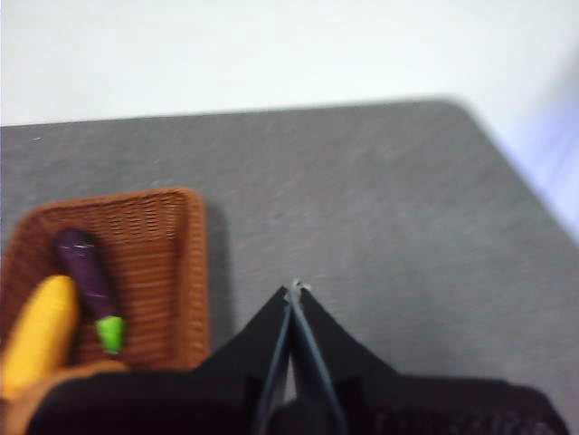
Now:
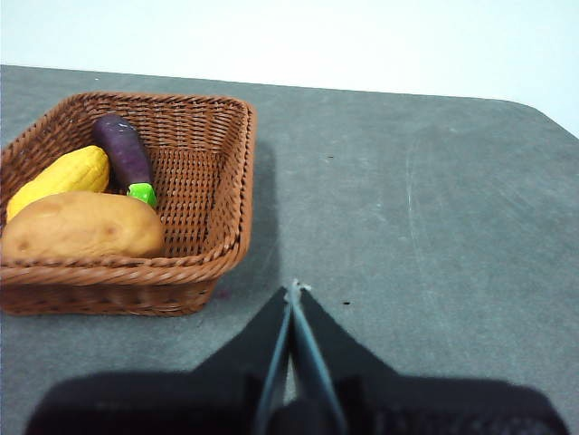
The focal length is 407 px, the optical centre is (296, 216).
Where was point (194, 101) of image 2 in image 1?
[142, 198]
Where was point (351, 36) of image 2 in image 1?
[285, 61]
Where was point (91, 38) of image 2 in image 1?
[22, 95]
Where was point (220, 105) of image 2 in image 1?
[166, 198]
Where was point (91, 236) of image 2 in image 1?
hidden
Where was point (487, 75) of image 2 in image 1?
[419, 80]
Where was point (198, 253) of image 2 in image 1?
hidden
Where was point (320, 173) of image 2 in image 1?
[269, 240]
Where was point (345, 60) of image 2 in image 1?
[282, 83]
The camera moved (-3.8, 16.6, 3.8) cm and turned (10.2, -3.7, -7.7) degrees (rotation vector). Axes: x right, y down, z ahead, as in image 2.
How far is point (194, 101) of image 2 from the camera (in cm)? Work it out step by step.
In image 1: (142, 198)
Lens distortion: small
Corrected for the turn = (142, 198) rotated by (-10.2, 3.7, 7.7) degrees = (170, 252)
Shift in y = 252 − 101 = 151 px
Pixels from centre = 252 − 216 = 36 px
Depth = (focal length × move down − pixels from centre × move ahead) / shift = (407 × 16.6 − 36 × 3.8) / 151 = (6756.2 − 136.8) / 151 = 6619.4 / 151 = 43.8 cm
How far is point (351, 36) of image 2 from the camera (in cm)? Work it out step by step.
In image 1: (285, 61)
Lens distortion: small
Corrected for the turn = (285, 61) rotated by (-10.2, 3.7, 7.7) degrees = (326, 141)
Shift in y = 141 − 36 = 105 px
Pixels from centre = 141 − 216 = -75 px
Depth = (focal length × move down − pixels from centre × move ahead) / shift = (407 × 16.6 − (-75) × 3.8) / 105 = (6756.2 − (-285)) / 105 = 7041.2 / 105 = 67.1 cm
